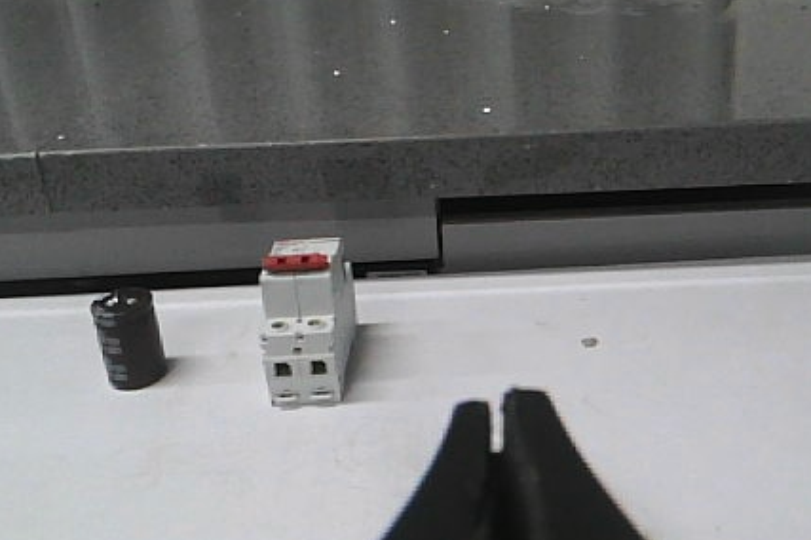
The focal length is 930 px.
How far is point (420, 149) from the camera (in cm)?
54.5
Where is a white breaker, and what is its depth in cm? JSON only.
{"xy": [306, 289], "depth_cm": 45.7}
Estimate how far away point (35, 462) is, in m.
0.441
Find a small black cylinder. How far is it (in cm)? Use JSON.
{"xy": [126, 324], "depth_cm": 47.6}
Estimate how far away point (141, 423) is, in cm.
46.6
